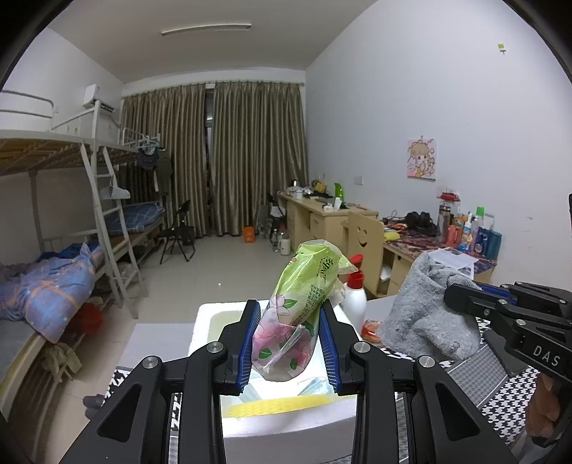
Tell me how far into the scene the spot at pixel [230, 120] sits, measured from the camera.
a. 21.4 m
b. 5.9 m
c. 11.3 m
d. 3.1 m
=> d. 3.1 m
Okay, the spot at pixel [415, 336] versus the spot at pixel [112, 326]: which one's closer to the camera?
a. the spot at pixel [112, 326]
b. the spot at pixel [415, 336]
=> b. the spot at pixel [415, 336]
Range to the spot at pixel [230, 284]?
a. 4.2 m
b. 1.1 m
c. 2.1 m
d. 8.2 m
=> c. 2.1 m
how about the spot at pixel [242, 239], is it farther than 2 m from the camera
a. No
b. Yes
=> b. Yes
